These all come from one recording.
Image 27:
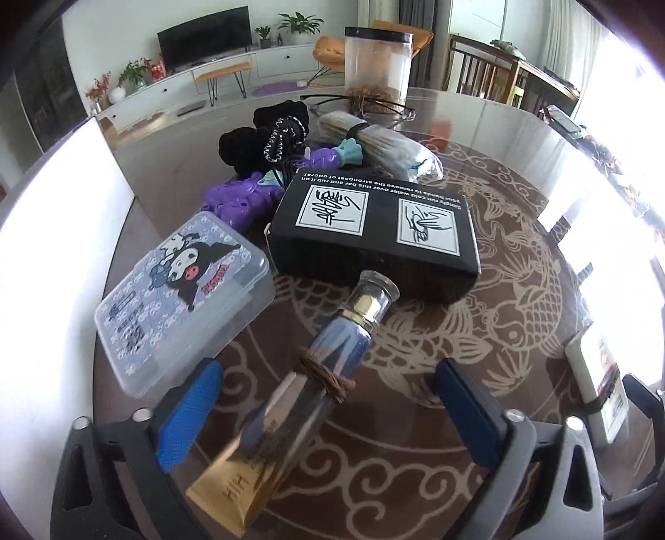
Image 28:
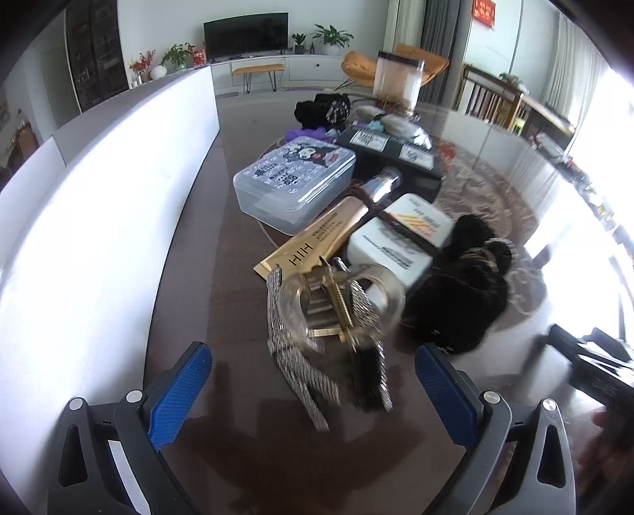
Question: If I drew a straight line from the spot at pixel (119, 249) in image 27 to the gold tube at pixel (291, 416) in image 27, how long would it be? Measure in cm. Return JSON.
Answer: {"estimate_cm": 19.3}

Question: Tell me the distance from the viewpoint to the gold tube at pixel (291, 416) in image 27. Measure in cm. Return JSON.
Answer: {"estimate_cm": 8.5}

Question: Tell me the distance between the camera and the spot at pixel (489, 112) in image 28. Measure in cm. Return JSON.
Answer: {"estimate_cm": 143.1}

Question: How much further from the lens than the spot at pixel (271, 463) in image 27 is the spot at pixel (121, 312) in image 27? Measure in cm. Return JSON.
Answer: {"estimate_cm": 2.2}

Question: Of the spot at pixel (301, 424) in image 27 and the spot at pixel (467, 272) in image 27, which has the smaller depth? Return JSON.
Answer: {"estimate": "spot at pixel (301, 424) in image 27"}

